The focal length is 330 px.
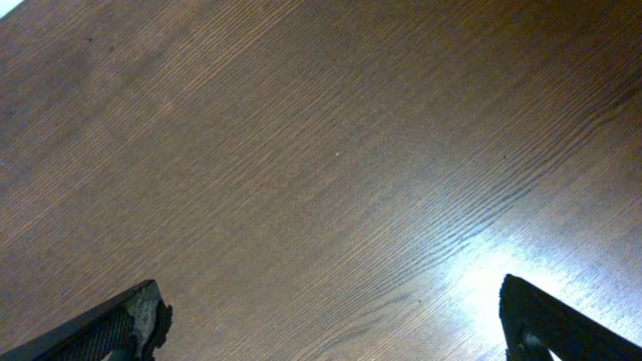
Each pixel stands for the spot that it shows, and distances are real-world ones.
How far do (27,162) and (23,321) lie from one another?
14.2 centimetres

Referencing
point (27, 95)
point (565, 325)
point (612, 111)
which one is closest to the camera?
point (565, 325)

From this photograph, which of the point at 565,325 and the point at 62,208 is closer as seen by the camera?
the point at 565,325

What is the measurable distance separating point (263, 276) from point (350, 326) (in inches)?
3.79

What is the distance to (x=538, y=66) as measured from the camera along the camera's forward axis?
310 mm

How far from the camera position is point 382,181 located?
0.305 m

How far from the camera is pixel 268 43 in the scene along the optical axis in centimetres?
29.2

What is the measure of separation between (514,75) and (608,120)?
0.352ft

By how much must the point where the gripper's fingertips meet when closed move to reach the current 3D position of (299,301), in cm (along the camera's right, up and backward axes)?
(-1.7, -7.9, -21.0)

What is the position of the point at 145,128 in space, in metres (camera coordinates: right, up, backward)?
(-0.153, 0.045, -0.288)

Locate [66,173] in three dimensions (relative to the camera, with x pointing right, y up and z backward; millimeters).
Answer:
(-222, 5, -285)

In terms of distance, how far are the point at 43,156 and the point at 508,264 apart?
1.447ft

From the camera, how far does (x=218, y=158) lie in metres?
0.293

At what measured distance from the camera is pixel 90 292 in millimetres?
291

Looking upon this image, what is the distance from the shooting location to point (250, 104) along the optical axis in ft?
0.962

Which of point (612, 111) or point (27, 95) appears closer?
point (27, 95)

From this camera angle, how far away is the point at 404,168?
0.305 m

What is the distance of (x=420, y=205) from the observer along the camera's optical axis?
30.8 cm

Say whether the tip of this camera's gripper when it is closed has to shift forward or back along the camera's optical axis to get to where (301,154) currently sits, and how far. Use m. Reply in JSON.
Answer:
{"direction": "forward", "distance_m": 0.204}

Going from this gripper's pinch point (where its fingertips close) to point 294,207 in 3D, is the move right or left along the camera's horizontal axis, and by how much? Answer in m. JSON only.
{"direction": "left", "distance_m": 0.022}

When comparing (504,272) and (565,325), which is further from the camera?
(504,272)

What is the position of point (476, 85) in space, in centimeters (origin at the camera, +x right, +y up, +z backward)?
(15.1, 8.9, -30.7)

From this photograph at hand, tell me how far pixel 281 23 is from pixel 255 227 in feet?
0.610

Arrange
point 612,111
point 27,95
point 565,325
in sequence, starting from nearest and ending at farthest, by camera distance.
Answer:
point 565,325 → point 27,95 → point 612,111

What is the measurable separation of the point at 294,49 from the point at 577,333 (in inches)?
11.16

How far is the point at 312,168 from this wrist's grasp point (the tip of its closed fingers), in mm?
210

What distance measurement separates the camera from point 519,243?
317 mm
